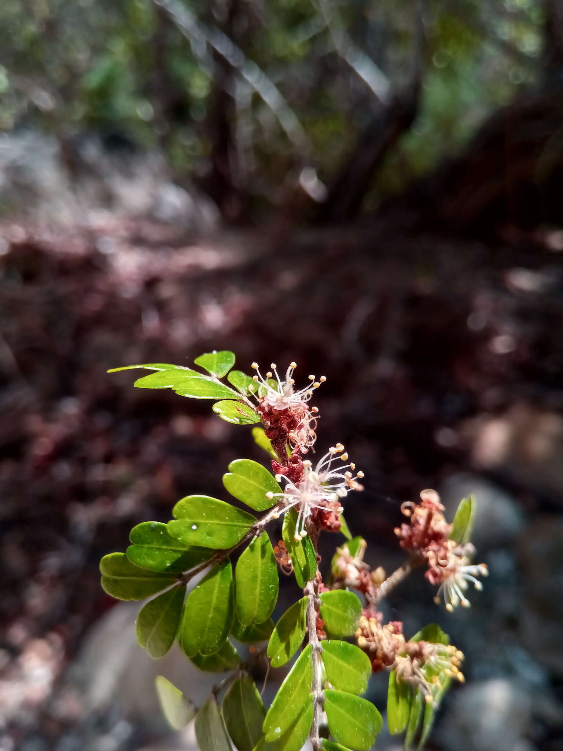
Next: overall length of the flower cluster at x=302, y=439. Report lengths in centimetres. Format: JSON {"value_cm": 3.0}
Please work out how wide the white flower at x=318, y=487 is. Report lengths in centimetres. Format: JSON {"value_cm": 1.3}
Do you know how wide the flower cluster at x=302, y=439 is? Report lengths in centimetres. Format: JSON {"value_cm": 1.2}
